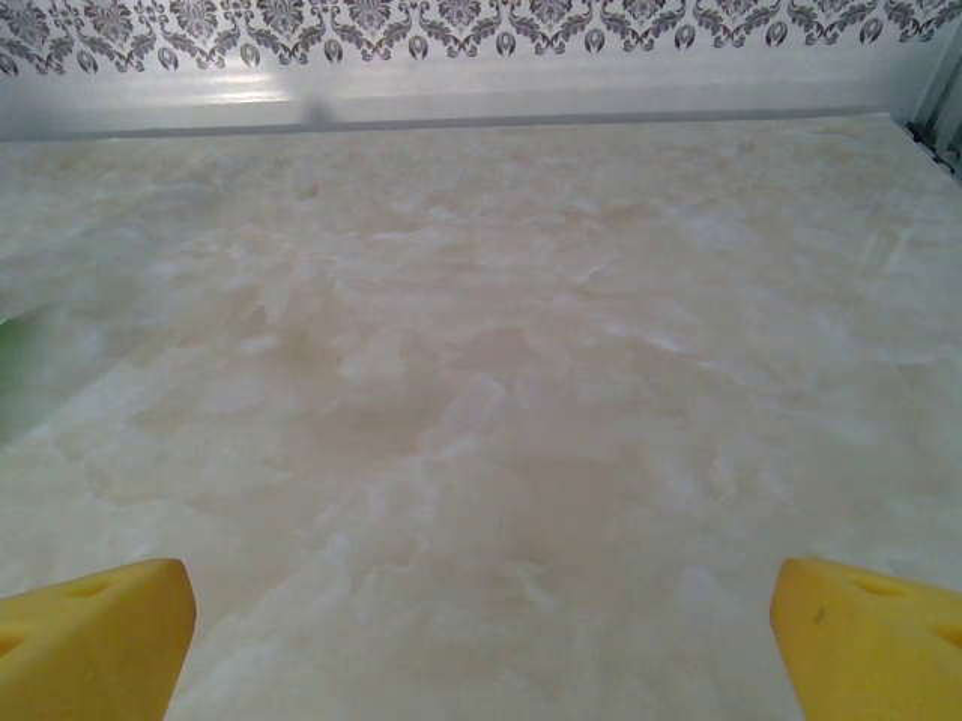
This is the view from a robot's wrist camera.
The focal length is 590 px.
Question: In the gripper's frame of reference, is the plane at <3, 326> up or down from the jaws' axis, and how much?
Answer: Down 3.2 cm

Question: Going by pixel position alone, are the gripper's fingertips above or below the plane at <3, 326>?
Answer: Below

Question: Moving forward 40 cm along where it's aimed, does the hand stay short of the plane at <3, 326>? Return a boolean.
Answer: False

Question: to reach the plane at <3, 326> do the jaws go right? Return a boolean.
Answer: False

